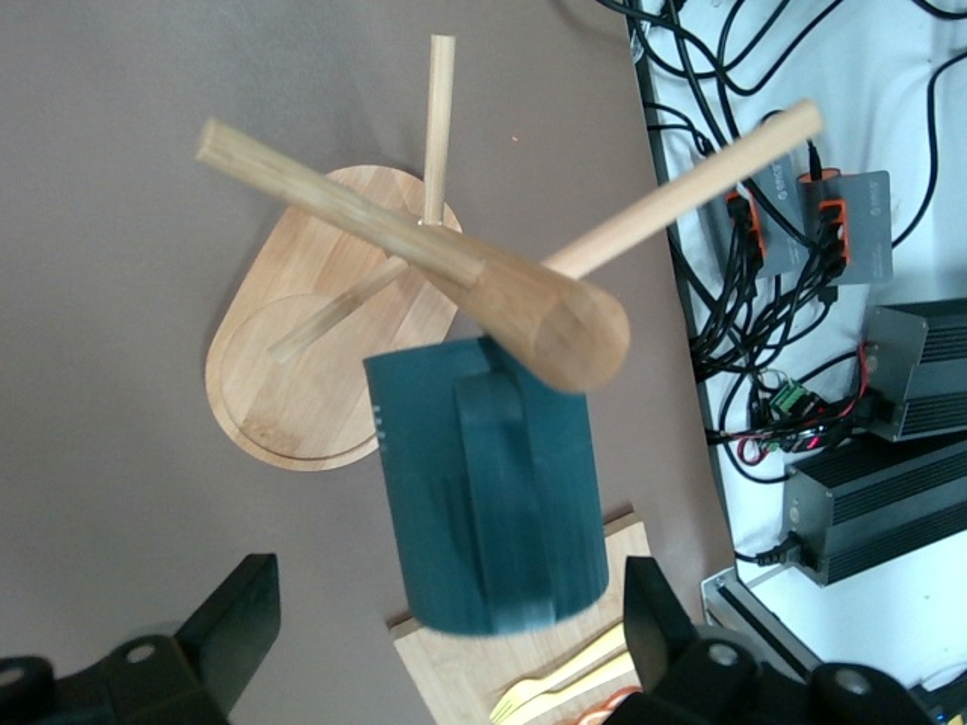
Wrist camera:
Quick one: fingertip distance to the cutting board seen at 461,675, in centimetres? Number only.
41.0
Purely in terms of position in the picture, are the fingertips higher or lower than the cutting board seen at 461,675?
higher
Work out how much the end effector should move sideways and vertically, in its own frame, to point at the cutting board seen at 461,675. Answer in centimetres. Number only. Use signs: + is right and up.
-1.4, -24.0
